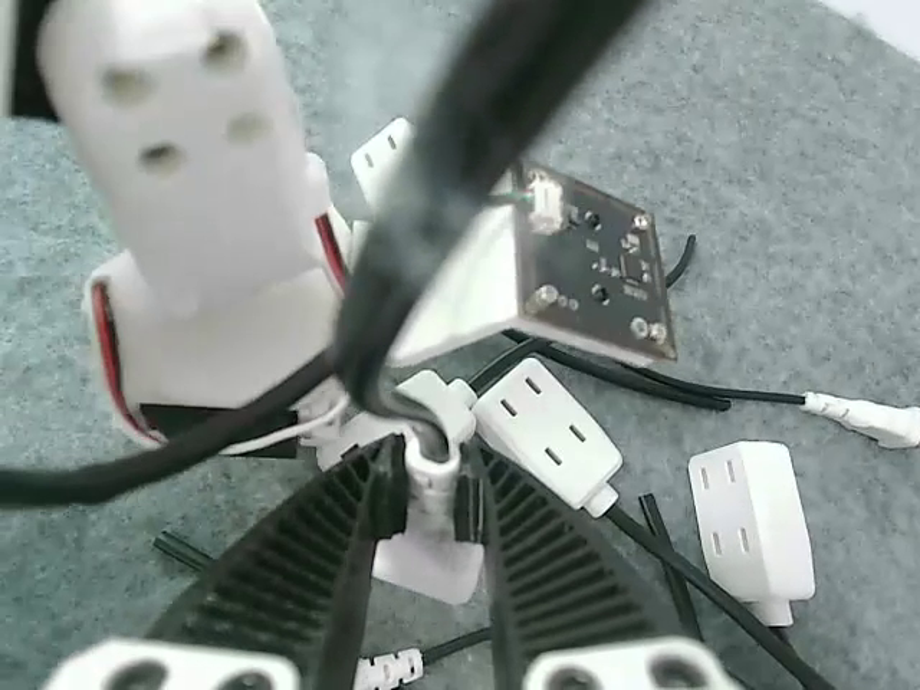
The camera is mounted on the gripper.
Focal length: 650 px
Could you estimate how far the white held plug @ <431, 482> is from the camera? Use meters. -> 0.122m
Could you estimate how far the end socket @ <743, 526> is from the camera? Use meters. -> 0.210m
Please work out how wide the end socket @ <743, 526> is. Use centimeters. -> 3.4cm
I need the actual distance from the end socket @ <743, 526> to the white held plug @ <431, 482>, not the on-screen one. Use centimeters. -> 13.4cm
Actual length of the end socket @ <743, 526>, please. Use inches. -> 2.3in
